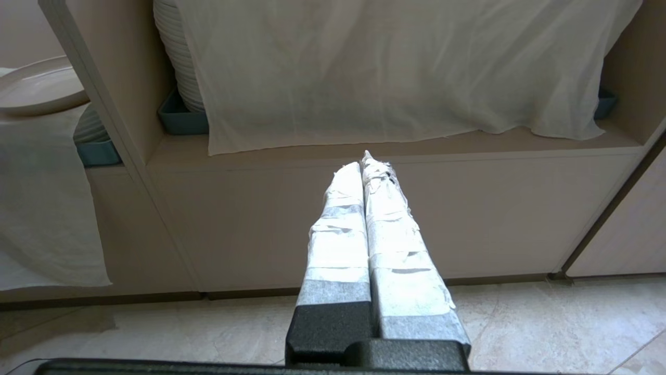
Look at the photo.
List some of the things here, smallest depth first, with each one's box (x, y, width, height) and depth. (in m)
1. white plate stack: [153, 0, 51, 112], 0.480 m
2. white plate stack: [73, 105, 37, 39], 0.496 m
3. blue tray: [76, 140, 46, 27], 0.499 m
4. white cloth: [177, 0, 464, 155], 0.512 m
5. white cloth: [0, 105, 111, 185], 0.550 m
6. blue tray: [158, 88, 51, 47], 0.557 m
7. beige round tray: [0, 56, 88, 60], 0.561 m
8. blue tray: [594, 88, 24, 32], 0.562 m

